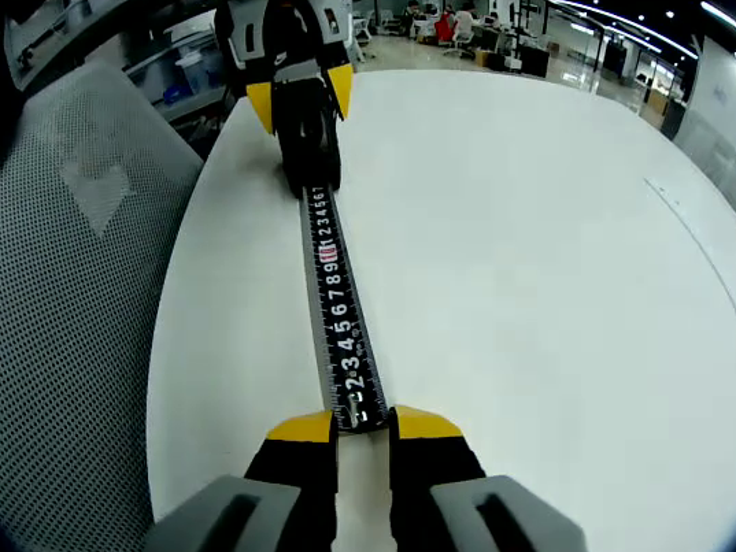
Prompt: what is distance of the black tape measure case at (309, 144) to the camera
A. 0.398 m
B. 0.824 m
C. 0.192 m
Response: C

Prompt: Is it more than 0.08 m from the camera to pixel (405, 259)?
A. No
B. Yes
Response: B

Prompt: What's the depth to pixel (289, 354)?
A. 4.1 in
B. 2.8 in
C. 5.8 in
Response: C

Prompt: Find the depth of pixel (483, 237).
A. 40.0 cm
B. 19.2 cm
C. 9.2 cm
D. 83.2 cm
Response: B

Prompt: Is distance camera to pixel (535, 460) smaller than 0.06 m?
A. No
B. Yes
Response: A

